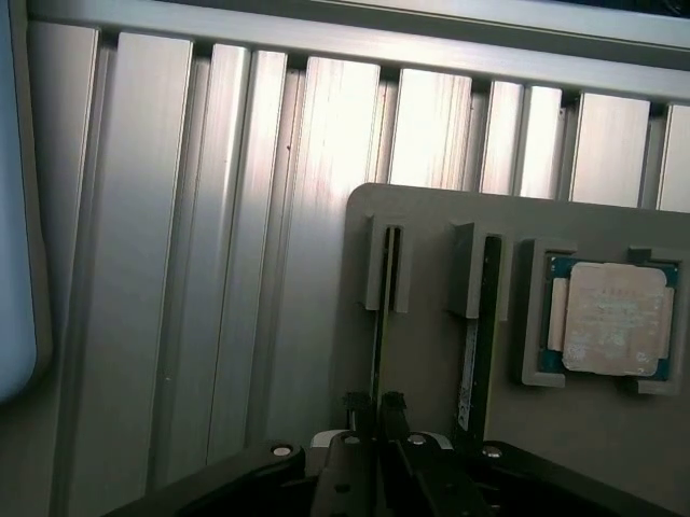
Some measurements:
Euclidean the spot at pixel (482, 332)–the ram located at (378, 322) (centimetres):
4
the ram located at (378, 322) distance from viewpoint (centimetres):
16
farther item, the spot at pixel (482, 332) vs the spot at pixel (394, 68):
spot at pixel (394, 68)
